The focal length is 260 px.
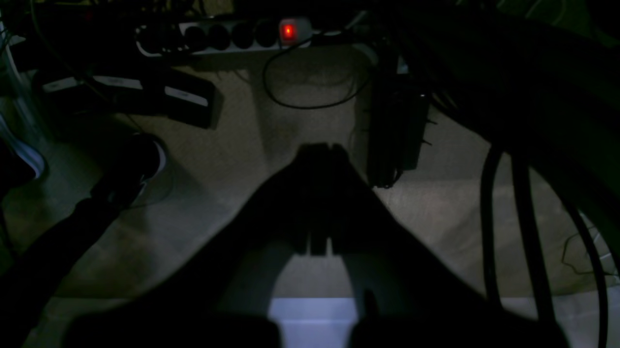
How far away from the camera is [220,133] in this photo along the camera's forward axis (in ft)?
2.287

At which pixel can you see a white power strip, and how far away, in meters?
(227, 36), 0.450 meters

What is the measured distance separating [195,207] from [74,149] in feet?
1.185

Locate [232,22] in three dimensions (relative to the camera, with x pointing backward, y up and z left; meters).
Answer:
(-0.440, 0.260, 0.140)

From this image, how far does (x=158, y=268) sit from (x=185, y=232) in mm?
273

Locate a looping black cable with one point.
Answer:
(309,108)

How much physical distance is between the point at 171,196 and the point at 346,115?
1.962ft

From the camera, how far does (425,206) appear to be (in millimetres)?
863

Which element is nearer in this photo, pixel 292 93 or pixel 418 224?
pixel 292 93

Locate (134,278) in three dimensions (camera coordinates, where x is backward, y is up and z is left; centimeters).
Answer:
(-109.1, -42.7, 75.4)

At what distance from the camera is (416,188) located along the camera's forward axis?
82.2cm

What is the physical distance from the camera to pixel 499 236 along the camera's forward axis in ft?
3.188

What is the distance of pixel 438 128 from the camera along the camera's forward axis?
0.708 m

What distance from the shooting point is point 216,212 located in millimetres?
865

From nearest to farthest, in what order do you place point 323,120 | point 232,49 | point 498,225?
1. point 232,49
2. point 323,120
3. point 498,225

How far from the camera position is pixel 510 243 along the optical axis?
993 millimetres

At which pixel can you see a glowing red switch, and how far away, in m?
(288, 32), 0.440 m

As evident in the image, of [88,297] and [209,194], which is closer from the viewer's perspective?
[209,194]

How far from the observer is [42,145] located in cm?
72.7

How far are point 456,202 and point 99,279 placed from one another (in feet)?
4.742
